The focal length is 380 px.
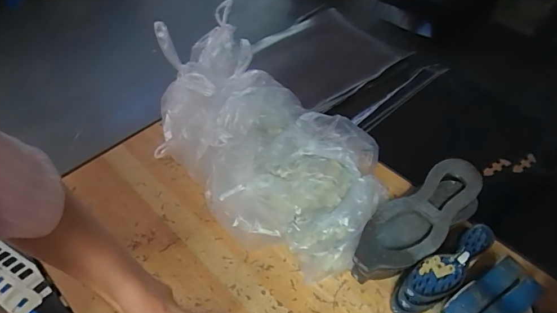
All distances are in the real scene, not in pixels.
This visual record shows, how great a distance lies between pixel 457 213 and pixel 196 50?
0.64 meters

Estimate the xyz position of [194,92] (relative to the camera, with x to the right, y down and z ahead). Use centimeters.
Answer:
(-15.8, -12.0, 73.2)

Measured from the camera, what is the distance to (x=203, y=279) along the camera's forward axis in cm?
66.2

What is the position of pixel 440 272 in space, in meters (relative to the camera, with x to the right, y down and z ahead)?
(0.240, 0.172, 0.560)

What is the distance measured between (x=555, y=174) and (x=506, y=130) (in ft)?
0.84

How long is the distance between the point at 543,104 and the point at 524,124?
9.9 cm

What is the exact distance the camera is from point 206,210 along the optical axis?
2.447 ft

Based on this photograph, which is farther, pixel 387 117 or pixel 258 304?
pixel 387 117

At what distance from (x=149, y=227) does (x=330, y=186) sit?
344mm

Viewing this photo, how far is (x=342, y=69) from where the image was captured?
65.36 inches

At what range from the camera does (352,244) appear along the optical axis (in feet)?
2.09

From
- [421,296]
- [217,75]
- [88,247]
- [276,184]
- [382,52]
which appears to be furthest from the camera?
[382,52]

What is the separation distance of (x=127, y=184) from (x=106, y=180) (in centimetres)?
4.5

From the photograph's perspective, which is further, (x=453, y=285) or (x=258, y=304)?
(x=258, y=304)

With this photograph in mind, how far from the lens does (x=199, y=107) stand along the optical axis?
0.73 m

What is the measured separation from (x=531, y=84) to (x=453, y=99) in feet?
0.91

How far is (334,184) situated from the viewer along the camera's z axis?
0.69 m

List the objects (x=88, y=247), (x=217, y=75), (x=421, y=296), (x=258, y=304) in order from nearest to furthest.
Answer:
1. (x=88, y=247)
2. (x=421, y=296)
3. (x=258, y=304)
4. (x=217, y=75)

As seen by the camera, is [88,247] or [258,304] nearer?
[88,247]

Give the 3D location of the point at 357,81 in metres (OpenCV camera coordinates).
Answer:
(0.339, -0.320, 1.634)

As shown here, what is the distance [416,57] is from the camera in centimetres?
172.0

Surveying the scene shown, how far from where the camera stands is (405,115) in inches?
62.52

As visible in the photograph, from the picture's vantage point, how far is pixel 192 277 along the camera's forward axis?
664 millimetres
